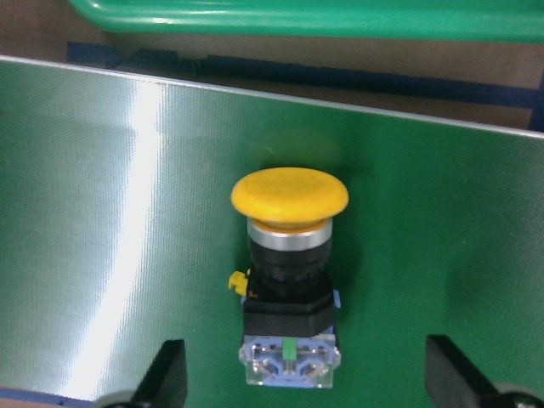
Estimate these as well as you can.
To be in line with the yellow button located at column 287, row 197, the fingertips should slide 0.7 cm left.
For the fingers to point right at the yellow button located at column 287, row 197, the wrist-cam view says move up.
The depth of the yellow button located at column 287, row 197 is 13.5 cm.
